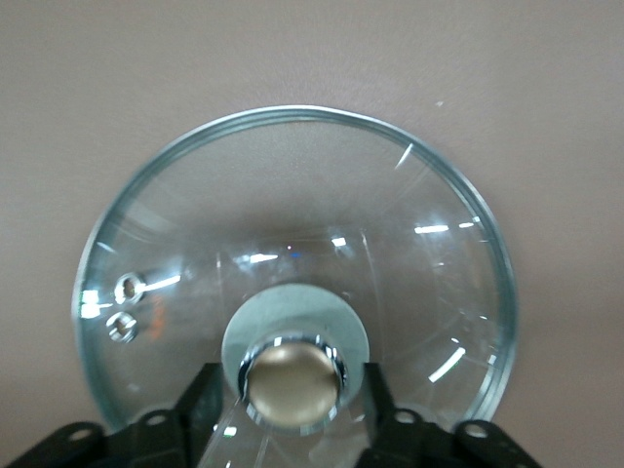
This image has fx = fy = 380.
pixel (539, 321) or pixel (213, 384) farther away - pixel (539, 321)
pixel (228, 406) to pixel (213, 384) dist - 7.9 cm
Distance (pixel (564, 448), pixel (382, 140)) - 21.1 cm
